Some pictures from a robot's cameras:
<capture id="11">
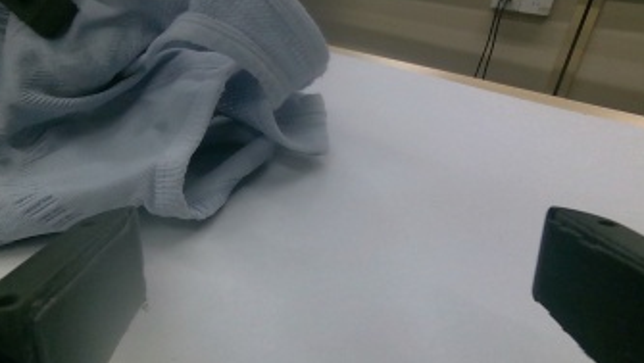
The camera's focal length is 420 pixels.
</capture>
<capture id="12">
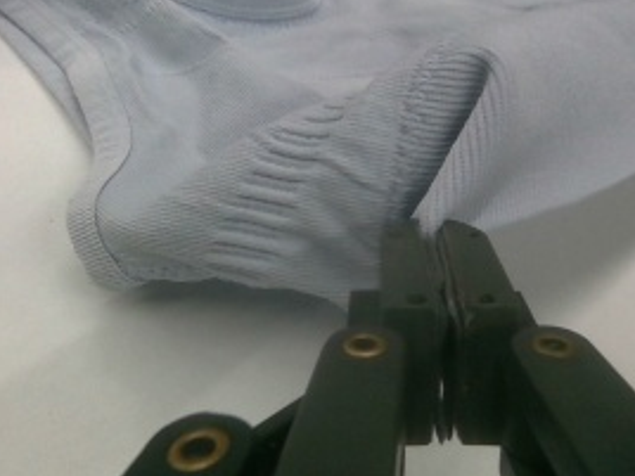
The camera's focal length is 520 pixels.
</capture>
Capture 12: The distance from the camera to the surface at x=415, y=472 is 5.8 inches.
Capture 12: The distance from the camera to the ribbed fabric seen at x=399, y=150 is 4.7 inches.
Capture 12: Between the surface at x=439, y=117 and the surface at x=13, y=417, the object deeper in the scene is the surface at x=13, y=417.
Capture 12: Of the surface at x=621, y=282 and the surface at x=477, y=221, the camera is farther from the surface at x=621, y=282.
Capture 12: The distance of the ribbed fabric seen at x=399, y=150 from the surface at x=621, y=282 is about 5.7 inches.
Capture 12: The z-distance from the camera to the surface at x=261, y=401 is 6.0 inches.
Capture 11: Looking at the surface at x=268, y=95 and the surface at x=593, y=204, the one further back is the surface at x=593, y=204.
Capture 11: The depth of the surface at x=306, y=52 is 9.1 inches.
